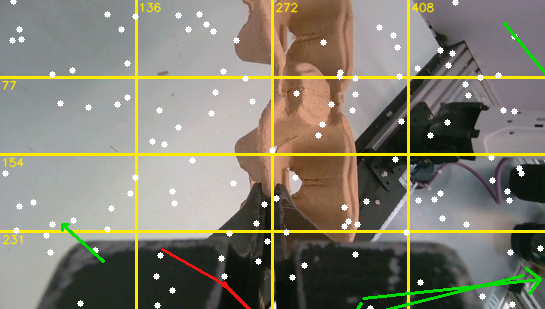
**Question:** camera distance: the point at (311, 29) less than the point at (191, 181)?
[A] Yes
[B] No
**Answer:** A

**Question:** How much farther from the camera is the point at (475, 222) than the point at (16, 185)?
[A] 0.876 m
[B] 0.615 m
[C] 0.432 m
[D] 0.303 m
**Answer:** D

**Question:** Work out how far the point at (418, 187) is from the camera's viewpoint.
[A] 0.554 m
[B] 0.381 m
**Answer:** A

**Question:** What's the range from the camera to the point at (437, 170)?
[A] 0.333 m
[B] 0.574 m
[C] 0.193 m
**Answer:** B

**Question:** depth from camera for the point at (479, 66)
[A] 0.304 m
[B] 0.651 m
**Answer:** B

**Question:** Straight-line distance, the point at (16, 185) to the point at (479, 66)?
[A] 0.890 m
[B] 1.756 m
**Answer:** A

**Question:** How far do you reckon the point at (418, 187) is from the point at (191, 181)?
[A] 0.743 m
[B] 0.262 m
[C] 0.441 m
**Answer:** C

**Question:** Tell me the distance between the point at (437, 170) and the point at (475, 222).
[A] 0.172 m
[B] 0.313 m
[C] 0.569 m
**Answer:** A

